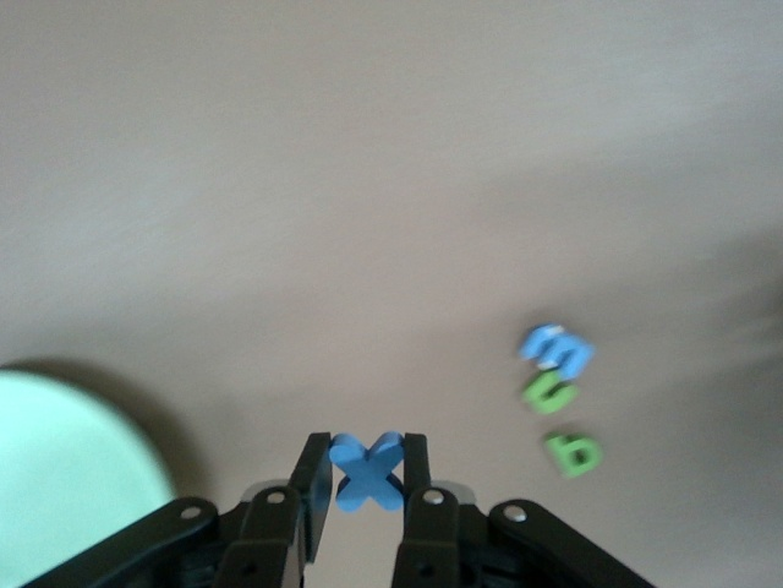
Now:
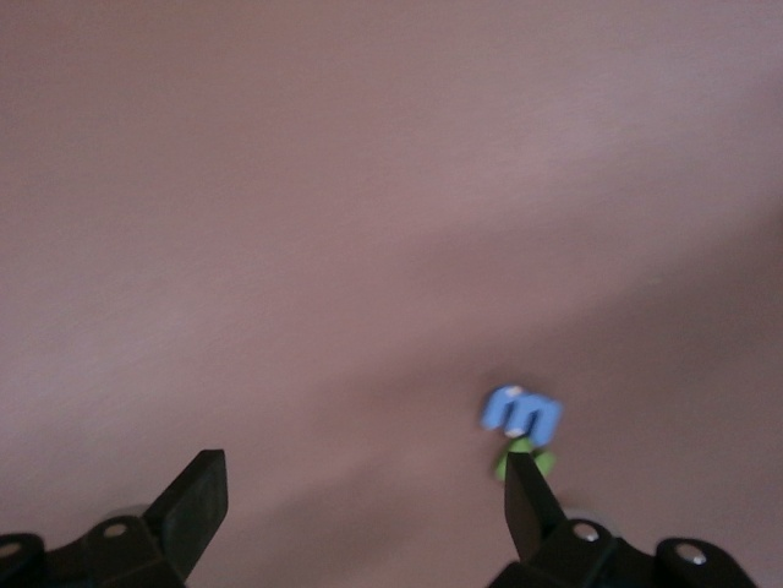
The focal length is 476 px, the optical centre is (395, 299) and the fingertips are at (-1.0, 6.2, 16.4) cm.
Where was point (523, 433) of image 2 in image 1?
[554, 366]
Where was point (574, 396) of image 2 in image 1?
[607, 343]
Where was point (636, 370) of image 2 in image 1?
[667, 332]
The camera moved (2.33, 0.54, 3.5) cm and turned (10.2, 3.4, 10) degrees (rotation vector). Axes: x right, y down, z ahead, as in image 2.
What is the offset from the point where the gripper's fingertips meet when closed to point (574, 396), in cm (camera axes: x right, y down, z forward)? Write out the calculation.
Match in image 1: (607, 343)
Lens distortion: small
Corrected for the turn = (607, 343) rotated by (-10.2, -3.4, -10) degrees = (591, 392)
Parallax in x = 591 − 574 = 17 px
Pixels from centre = 591 − 395 = 196 px
Depth = (focal length × move right − pixels from centre × move ahead) ÷ parallax = (476 × 2.33 − 196 × 3.5) ÷ 17 = (1109.08 − 686) ÷ 17 = 423.08 ÷ 17 = 24.9 cm
Right of the camera = (x − centre x) × depth ÷ focal length = (574 − 395) × 24.9 ÷ 476 = 9.4 cm
Down from the camera = (y − centre y) × depth ÷ focal length = (396 − 299) × 24.9 ÷ 476 = 5.1 cm
From the fingertips = (right, down, depth) − fingertips = (9.4, 5.1, 24.9) − (-1.0, 6.2, 16.4) = (10.4, -1.1, 8.5) cm
Between the fingers? no
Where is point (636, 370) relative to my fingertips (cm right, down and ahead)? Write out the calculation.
Match in image 1: (667, 332)
Lens distortion: small
Corrected for the turn = (667, 332) rotated by (-10.2, -3.4, -10) degrees = (644, 371)
Parallax in x = 644 − 636 = 8 px, too small to triangulate
Depth by eye ≈ 26.0 cm
Right of the camera = (x − centre x) × depth ÷ focal length = (636 − 395) × 26.0 ÷ 476 = 13.2 cm
Down from the camera = (y − centre y) × depth ÷ focal length = (370 − 299) × 26.0 ÷ 476 = 3.9 cm
From the fingertips = (right, down, depth) − fingertips = (13.2, 3.9, 26.0) − (-1.0, 6.2, 16.4) = (14.2, -2.3, 9.6) cm
Between the fingers? no
